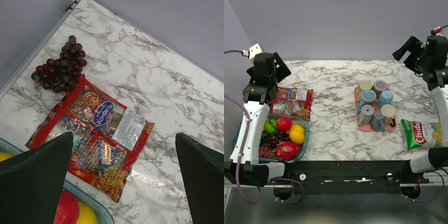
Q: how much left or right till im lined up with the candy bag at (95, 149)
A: Estimate: 0.077m to the left.
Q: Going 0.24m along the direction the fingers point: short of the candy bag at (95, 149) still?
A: no
